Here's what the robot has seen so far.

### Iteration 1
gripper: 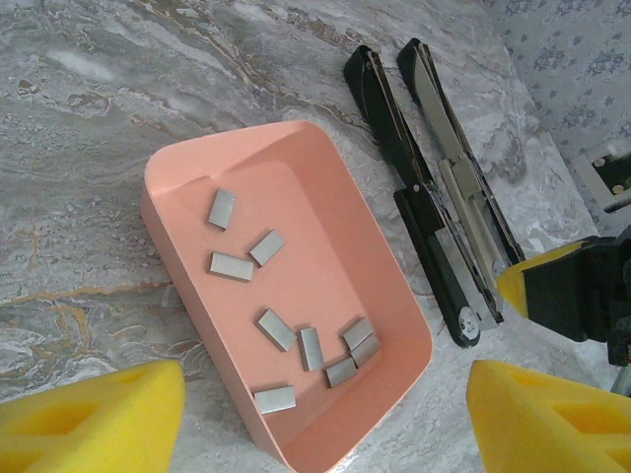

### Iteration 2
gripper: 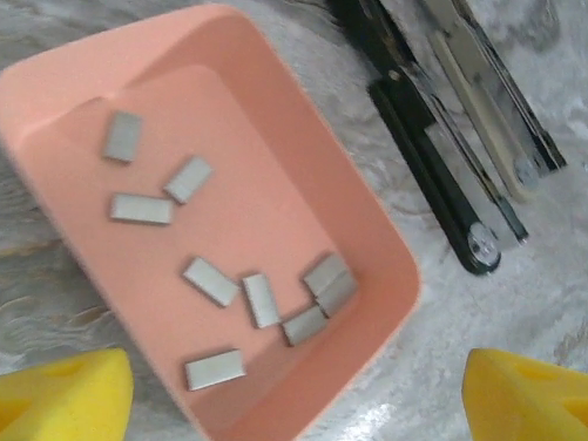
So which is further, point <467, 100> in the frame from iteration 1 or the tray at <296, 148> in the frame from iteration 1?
point <467, 100> in the frame from iteration 1

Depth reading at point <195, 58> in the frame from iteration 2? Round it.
0.25 meters

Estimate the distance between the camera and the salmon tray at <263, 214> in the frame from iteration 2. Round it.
0.25 meters

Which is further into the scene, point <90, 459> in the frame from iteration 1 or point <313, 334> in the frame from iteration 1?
point <313, 334> in the frame from iteration 1

